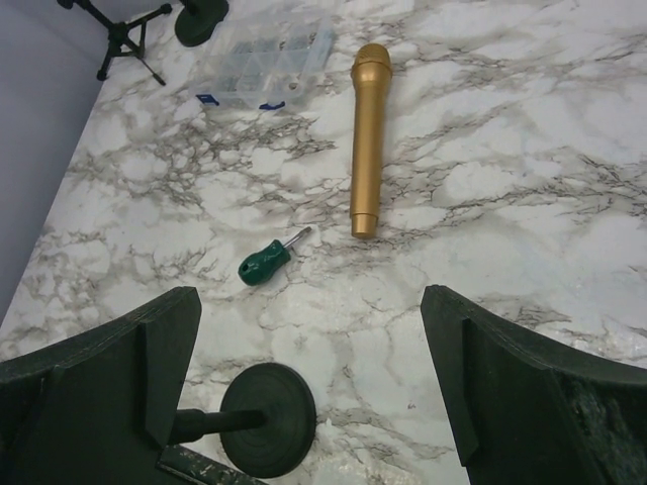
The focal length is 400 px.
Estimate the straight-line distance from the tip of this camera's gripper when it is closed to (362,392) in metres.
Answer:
0.27

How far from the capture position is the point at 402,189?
1.415 ft

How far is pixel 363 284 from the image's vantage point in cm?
41.5

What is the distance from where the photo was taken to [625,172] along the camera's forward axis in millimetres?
347

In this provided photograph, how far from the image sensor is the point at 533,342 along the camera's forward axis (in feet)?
0.29

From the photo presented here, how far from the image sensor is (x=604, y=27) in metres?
0.40

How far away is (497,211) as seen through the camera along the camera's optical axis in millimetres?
382

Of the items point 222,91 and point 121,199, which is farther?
point 121,199

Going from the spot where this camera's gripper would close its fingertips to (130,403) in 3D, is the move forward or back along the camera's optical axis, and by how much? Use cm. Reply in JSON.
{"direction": "back", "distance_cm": 5.1}

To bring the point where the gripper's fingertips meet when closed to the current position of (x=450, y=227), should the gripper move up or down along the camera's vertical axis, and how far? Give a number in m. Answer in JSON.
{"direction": "up", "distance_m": 0.036}

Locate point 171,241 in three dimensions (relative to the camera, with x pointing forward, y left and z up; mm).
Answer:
(552, 216, 4)

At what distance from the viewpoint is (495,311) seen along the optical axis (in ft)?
1.16

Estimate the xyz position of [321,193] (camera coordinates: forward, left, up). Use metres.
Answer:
(0.473, 0.005, 0.061)

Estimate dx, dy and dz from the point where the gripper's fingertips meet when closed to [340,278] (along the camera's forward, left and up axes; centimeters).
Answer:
(27.9, -2.1, -1.7)

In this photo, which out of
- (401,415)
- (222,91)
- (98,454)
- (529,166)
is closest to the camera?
(98,454)

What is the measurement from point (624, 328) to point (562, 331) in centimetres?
4.3

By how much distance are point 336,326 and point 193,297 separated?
0.923 ft

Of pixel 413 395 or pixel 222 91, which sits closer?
pixel 413 395

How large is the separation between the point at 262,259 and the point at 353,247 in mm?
102

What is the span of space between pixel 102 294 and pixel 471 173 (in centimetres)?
52.8

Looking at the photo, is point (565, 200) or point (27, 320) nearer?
point (565, 200)

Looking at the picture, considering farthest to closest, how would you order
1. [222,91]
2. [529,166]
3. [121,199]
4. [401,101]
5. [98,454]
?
[121,199], [222,91], [401,101], [529,166], [98,454]

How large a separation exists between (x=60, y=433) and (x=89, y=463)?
0.53 inches

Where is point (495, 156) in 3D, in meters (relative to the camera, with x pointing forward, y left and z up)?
(0.400, -0.172, 0.090)

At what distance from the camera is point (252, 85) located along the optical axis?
580 mm

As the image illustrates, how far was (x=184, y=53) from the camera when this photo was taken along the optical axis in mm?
692

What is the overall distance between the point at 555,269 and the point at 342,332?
0.678ft
